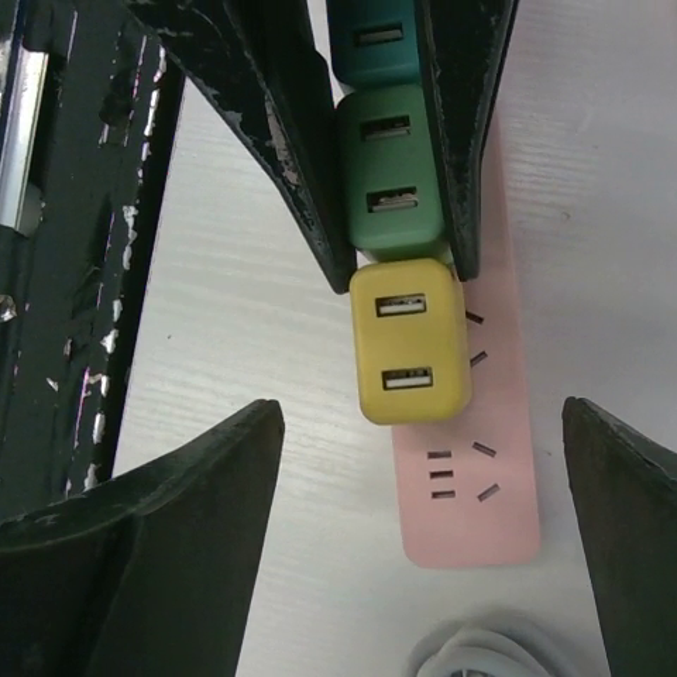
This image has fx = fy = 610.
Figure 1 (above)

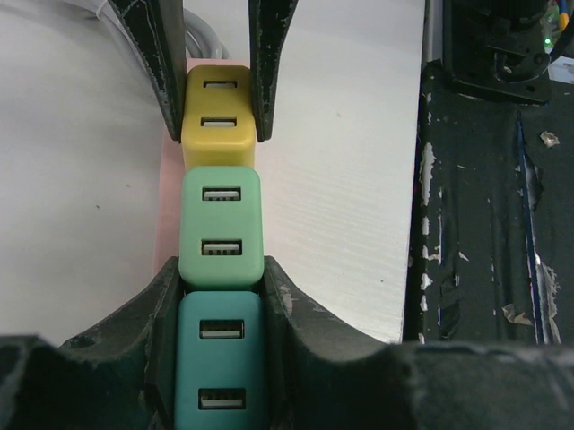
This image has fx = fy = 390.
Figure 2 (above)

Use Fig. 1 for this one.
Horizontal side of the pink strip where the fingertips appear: left
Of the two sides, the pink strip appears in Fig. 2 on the left.
